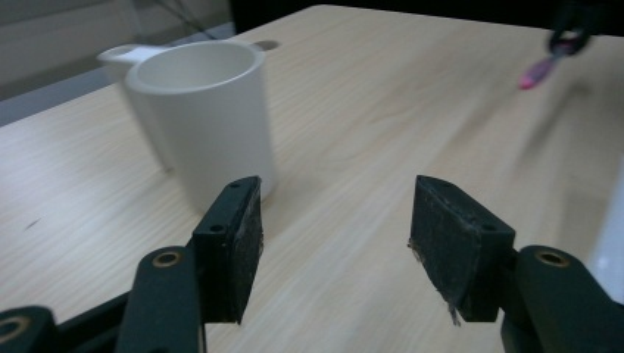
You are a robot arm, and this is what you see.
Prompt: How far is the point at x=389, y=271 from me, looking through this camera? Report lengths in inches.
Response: 7.2

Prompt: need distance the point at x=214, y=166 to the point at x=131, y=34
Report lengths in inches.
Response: 63.5

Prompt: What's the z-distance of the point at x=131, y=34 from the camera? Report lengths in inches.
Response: 57.2

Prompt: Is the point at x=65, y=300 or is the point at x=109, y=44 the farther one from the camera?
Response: point at x=109, y=44

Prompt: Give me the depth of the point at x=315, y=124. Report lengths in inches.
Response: 12.1

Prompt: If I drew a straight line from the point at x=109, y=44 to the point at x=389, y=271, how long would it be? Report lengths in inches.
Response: 66.2

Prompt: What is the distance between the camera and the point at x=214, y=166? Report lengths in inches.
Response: 7.5

